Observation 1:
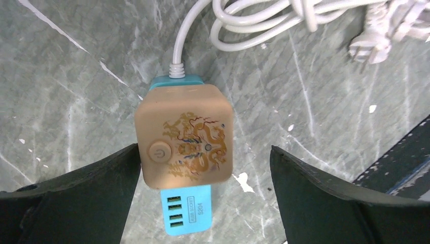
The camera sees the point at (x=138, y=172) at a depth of 14.3 centimetres.
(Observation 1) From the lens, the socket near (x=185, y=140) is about 12.6 centimetres away.
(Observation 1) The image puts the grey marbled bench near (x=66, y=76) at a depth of 18.4 centimetres.
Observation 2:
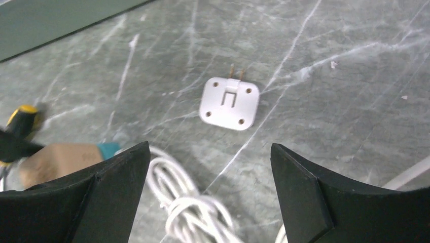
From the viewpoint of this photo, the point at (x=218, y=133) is 27.1 centimetres away.
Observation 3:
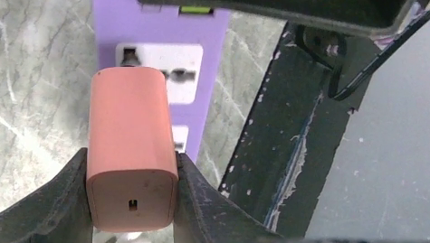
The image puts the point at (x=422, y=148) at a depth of 49.5 centimetres.
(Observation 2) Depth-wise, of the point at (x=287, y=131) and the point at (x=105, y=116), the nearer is the point at (x=287, y=131).
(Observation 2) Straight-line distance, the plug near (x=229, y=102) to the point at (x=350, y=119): 13.2 centimetres.
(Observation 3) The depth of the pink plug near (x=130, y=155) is 10.9 centimetres.
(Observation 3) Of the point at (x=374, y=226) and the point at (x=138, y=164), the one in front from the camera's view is the point at (x=138, y=164).
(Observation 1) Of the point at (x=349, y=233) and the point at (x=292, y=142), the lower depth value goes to the point at (x=349, y=233).
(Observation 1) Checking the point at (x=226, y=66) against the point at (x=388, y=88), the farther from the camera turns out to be the point at (x=388, y=88).
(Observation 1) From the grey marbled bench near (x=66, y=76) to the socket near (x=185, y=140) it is 13.3 centimetres.
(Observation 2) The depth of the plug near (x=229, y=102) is 25.3 centimetres.
